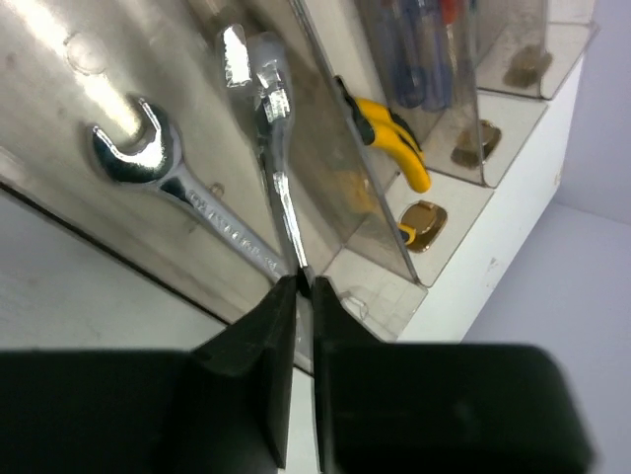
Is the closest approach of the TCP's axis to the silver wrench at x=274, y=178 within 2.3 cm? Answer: No
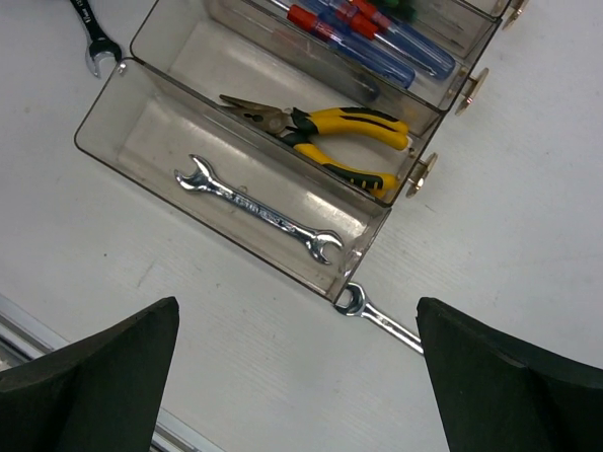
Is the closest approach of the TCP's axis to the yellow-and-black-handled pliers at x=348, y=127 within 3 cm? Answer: No
